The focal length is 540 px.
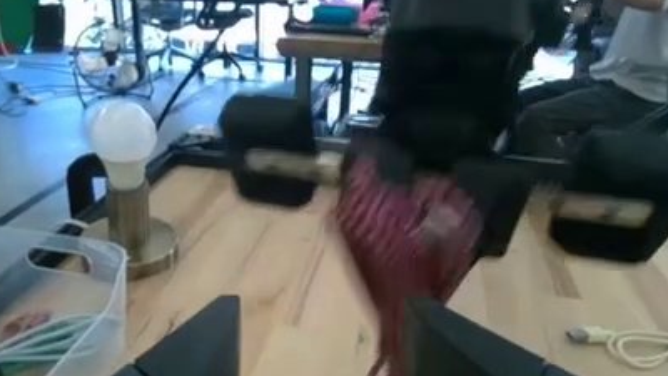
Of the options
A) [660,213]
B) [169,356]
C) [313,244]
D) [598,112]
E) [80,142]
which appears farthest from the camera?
[80,142]

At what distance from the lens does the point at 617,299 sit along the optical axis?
51.5cm

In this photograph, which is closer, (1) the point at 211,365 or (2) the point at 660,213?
(1) the point at 211,365

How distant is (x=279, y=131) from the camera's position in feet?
0.726

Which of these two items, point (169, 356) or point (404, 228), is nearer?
point (169, 356)

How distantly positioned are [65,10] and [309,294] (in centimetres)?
482.2

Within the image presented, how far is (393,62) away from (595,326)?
1.212 ft

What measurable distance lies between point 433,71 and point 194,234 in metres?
0.425

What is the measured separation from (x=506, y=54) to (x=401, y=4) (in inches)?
1.60

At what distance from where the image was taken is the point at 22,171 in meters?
2.889

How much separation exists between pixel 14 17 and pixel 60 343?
5.031 m

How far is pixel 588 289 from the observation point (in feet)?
1.729

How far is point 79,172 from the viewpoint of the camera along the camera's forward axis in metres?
0.644

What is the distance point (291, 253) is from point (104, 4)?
4.544m

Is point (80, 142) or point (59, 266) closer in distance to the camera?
point (59, 266)

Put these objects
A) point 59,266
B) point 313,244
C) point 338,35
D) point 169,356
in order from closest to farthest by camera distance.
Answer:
point 169,356
point 59,266
point 313,244
point 338,35

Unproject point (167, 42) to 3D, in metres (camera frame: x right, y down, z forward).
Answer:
(-1.385, -1.204, 4.457)

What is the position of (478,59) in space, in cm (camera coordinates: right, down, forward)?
(5.0, -4.5, 20.1)

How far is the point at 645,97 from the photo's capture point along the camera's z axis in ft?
7.086

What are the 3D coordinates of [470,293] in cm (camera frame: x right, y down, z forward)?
(12.3, 9.7, 50.6)

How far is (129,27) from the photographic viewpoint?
426.2cm

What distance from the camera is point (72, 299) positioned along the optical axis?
0.441 m

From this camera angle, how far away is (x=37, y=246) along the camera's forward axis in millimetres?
404
